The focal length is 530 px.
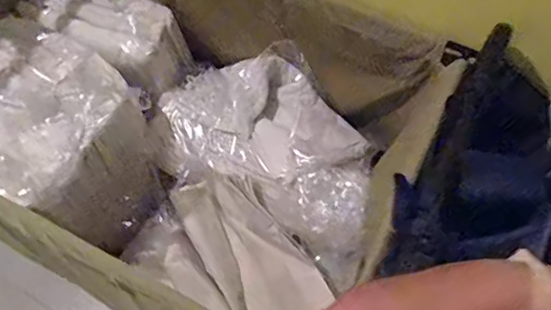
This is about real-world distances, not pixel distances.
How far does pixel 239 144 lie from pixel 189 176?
0.431ft

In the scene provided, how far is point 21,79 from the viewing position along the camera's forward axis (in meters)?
1.02

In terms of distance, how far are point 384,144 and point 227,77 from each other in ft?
1.25

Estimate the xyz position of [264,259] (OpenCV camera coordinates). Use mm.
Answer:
(-23, 220, 1125)

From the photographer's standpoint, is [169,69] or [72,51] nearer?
[72,51]

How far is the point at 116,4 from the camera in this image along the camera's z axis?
1112mm

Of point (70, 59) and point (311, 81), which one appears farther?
point (311, 81)

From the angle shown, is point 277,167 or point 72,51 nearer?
point 72,51

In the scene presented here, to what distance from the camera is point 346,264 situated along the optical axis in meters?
1.04

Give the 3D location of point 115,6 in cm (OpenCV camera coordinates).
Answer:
(-33.4, -31.1, 111.1)

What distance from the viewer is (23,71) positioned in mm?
1038

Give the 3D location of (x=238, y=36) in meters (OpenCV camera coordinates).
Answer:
(-0.079, -0.255, 1.147)

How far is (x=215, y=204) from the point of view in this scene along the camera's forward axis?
113.6 centimetres

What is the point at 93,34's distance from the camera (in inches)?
45.41

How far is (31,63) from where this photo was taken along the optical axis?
1048 millimetres

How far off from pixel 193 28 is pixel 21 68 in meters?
0.37

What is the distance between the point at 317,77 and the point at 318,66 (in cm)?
3.8

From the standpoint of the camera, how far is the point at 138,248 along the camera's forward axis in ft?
3.65

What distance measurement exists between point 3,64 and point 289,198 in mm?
625

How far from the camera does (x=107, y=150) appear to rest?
1.06 meters

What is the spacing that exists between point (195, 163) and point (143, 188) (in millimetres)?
122
